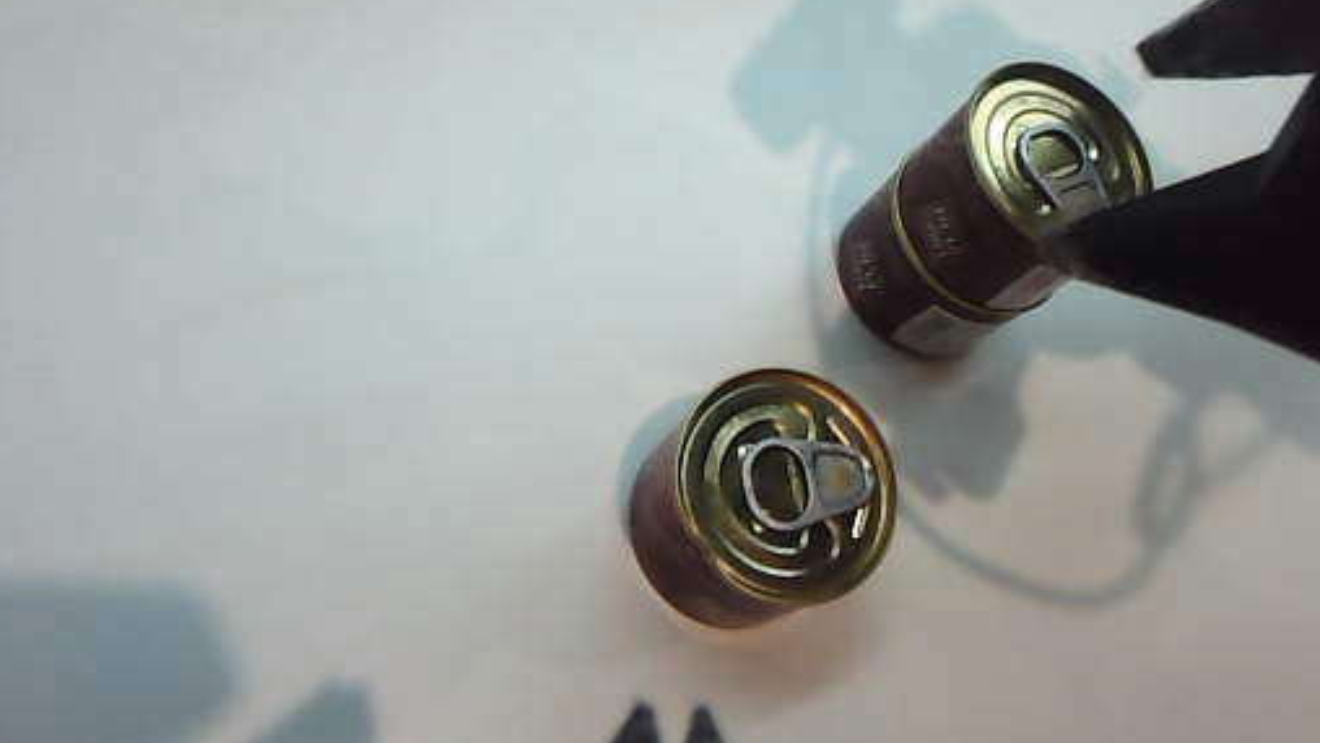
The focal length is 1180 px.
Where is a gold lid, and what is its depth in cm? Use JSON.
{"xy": [1058, 154], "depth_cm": 27.9}
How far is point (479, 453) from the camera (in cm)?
27.3
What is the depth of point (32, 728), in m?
0.219
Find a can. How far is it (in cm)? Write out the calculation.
Location: (765, 505)
Edge pixels: (669, 602), (862, 409)
Span in pixels = √((862 − 669)² + (602 − 409)²) = 273 px
Physical span ≈ 6.2 cm
Distance = focal length × physical span ÷ span in pixels = 1180 × 6.2 ÷ 273 = 26.8 cm
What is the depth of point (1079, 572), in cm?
32.7
